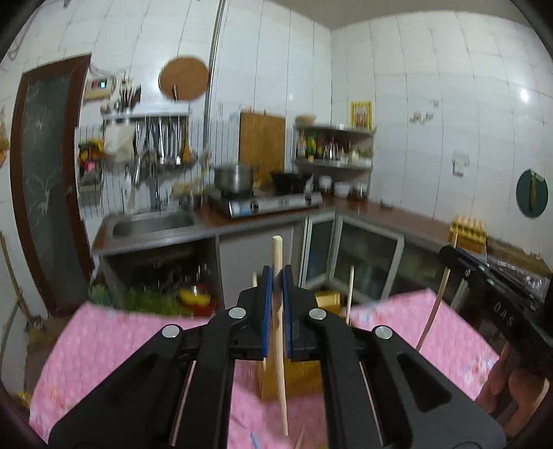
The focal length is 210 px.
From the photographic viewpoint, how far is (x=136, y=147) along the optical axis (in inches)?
41.66

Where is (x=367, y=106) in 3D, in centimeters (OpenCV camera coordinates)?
(85.8, -107.2, 167.8)

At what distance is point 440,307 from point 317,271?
1179mm

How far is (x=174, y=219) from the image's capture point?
1085 millimetres

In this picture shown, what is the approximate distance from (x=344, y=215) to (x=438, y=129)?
1.078 m

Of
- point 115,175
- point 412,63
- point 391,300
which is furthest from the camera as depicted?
point 412,63

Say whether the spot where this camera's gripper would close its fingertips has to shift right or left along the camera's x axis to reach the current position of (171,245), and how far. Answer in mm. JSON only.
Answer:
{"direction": "left", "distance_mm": 506}

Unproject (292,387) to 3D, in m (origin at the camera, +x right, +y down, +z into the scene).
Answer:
(0.024, 0.245, 0.241)

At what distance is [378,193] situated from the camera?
1.780 m

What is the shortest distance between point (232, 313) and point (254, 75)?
71.62 inches

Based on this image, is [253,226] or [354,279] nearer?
[253,226]

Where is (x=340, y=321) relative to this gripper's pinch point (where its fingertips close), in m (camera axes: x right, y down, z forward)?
(0.024, 0.003, -0.060)

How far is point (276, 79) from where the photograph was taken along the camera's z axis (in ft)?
5.098

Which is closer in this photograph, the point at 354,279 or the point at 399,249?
the point at 399,249

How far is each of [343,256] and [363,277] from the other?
0.228 m

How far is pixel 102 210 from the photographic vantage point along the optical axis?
1.059m

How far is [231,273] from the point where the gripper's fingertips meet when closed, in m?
1.096

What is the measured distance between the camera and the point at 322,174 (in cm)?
205.0

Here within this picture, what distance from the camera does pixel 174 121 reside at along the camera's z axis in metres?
1.153

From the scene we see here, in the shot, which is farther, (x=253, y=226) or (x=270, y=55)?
(x=270, y=55)

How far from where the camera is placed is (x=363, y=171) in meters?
1.849

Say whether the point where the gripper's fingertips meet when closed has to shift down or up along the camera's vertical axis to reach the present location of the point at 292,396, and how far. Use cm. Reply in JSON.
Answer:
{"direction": "down", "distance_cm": 24.6}

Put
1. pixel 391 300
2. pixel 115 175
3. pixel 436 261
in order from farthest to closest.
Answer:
pixel 115 175
pixel 436 261
pixel 391 300

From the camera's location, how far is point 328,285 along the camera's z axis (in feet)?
5.478

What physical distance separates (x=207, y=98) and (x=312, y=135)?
95.9 cm

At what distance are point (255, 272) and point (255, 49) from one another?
1736 millimetres

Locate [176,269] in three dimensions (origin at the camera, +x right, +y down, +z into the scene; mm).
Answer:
(-677, 336, 1309)
